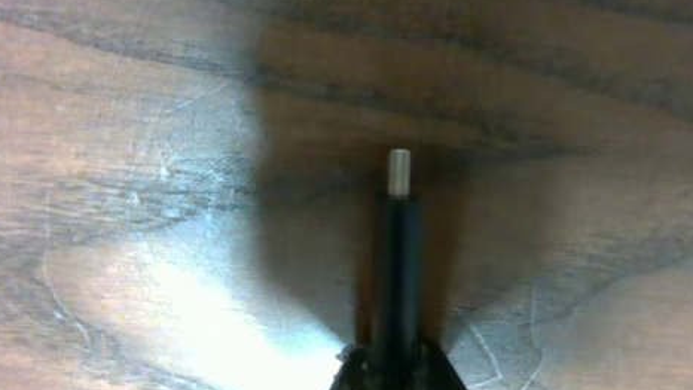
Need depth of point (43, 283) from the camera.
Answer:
About 9.5 centimetres
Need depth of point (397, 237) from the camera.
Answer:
About 8.2 centimetres
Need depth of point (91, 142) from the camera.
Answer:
About 8.2 centimetres
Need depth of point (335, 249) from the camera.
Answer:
About 8.6 centimetres
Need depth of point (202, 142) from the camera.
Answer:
About 8.0 centimetres
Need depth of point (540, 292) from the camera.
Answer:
About 8.6 centimetres
